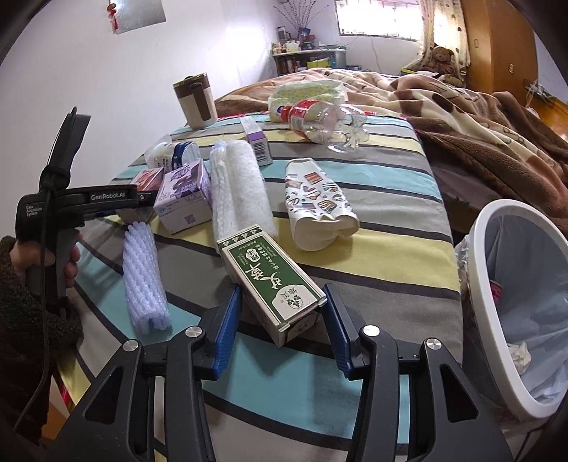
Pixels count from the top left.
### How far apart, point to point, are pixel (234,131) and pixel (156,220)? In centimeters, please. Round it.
Best guess: 24cm.

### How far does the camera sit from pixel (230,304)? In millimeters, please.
Close to 99mm.

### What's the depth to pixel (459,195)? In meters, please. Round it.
About 0.35m from the camera.

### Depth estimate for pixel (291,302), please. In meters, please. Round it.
Roughly 0.10m.

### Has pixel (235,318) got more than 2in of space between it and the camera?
Yes.

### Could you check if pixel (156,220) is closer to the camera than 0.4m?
Yes.

